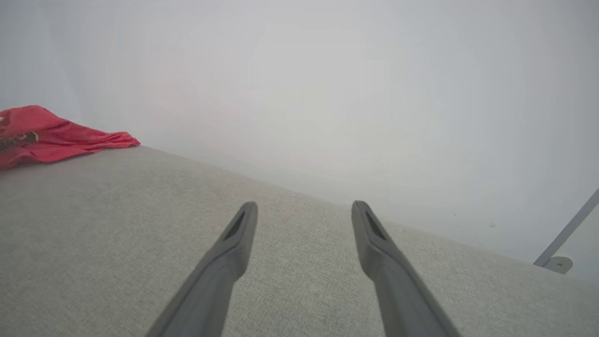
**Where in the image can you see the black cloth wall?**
Black cloth wall not visible.

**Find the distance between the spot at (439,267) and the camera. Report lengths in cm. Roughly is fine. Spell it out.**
Twenty-six centimetres.

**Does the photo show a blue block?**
No.

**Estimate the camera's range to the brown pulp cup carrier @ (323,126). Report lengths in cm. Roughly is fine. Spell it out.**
Can't see any brown pulp cup carrier.

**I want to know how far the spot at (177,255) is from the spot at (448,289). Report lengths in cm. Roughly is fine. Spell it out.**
Twenty-eight centimetres.

